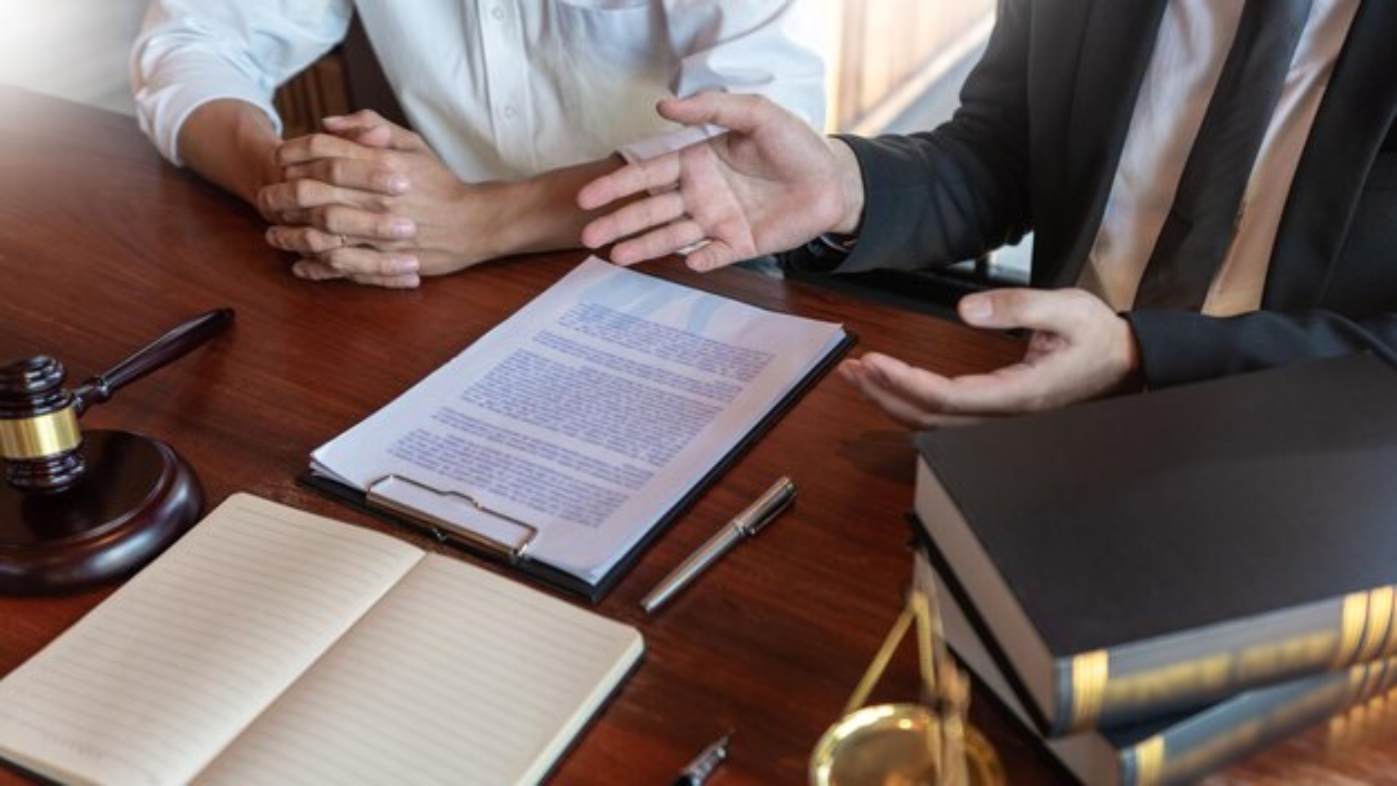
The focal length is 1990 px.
> I need the width of the metal pen on table at pixel (724,541). Use a full sentence.
To fit around the metal pen on table at pixel (724,541), the fingers should spread 1.1 cm.
> Actual length of the page of text at pixel (590,409), please. Use a full sentence.
Physically, the page of text at pixel (590,409) is about 30.4 cm in length.
> how long is the black clipboard actually, not in the image
Use a full sentence.
End to end, the black clipboard spans about 28.9 cm.
